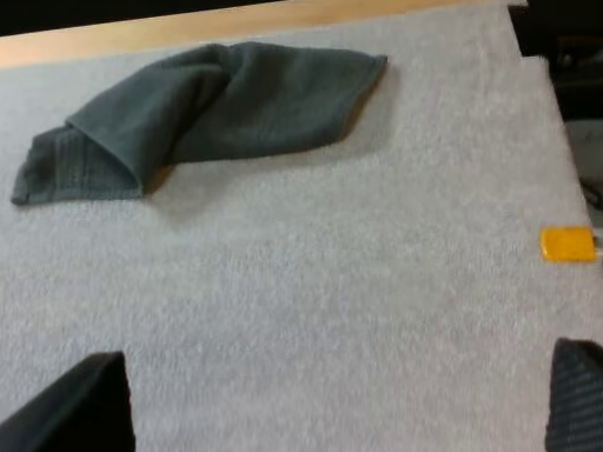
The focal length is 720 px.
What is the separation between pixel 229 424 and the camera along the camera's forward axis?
45.9 centimetres

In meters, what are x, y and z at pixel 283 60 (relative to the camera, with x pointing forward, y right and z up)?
(0.639, -0.016, 0.147)

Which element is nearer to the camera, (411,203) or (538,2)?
(411,203)

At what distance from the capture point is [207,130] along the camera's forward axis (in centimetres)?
60.0

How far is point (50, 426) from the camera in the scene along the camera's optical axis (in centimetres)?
8.2

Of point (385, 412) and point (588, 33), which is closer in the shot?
point (385, 412)

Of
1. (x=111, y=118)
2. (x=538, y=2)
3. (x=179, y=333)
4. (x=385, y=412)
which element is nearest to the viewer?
(x=385, y=412)

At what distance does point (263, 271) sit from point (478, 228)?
0.16 m

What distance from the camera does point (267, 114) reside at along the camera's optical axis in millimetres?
608

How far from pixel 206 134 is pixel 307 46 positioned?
151 millimetres

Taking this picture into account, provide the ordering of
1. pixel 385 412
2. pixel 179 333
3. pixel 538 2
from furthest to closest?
pixel 538 2 → pixel 179 333 → pixel 385 412

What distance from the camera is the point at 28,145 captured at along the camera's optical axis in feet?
2.15

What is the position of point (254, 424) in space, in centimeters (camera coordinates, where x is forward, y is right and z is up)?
(45.6, -3.0, -12.6)

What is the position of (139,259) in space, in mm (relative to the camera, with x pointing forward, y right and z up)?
(552, -124, -26)

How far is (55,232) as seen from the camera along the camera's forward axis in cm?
58.3

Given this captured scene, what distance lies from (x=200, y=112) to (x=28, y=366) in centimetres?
24.3

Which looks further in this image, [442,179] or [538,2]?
[538,2]

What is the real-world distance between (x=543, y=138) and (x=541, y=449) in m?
0.25

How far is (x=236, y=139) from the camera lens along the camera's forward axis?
59.4 cm

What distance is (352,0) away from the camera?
2.355 ft

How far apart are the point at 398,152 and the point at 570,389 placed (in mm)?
482

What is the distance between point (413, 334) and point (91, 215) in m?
0.28

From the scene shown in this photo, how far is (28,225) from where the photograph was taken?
592 mm
